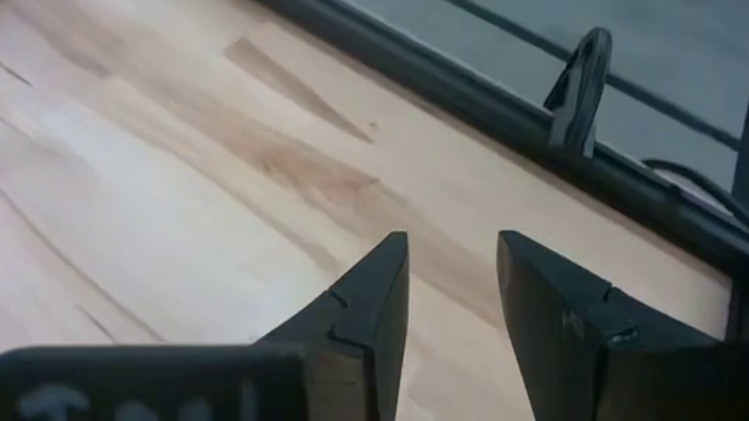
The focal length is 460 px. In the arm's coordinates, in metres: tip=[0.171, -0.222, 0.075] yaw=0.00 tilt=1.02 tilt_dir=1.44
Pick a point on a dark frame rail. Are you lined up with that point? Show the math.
Dark frame rail: at (422, 67)
Spot straight below the gripper: (388, 354)
Error right in the image ≈ 0.013 m
Error up in the image ≈ 0.159 m
Image right, in the arm's axes = (cos(yaw), sin(yaw)) = (cos(0.00), sin(0.00)) = (1.000, 0.000)
Image up, in the arm's axes = (-sin(yaw), cos(yaw)) = (0.000, 1.000)
Move = error right · image right + error up · image up = 0.013 · (1.000, 0.000) + 0.159 · (0.000, 1.000) = (0.013, 0.159) m
New position = tip + move = (0.171, -0.222) + (0.013, 0.159) = (0.184, -0.063) m
Distance to move = √(0.013² + 0.159²) = 0.160 m
Lined up (within 0.02 m)? 0.160 ≥ 0.02, so no
